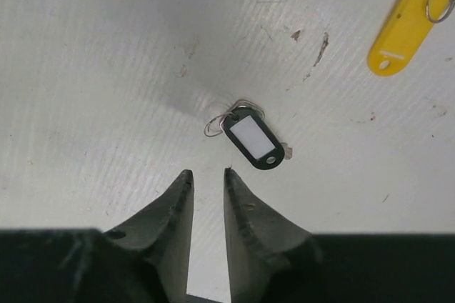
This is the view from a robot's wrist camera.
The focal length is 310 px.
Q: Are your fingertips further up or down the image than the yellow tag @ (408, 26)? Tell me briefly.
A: The fingertips are further down in the image.
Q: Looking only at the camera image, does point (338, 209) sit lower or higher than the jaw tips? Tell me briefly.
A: In the camera image, point (338, 209) appears lower than the jaw tips.
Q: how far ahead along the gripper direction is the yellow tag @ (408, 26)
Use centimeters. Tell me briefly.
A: To be level with the yellow tag @ (408, 26), the gripper must still advance 5.7 centimeters.
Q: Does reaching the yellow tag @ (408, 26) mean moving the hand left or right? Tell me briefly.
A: The side of the gripper that the yellow tag @ (408, 26) is on is the right.
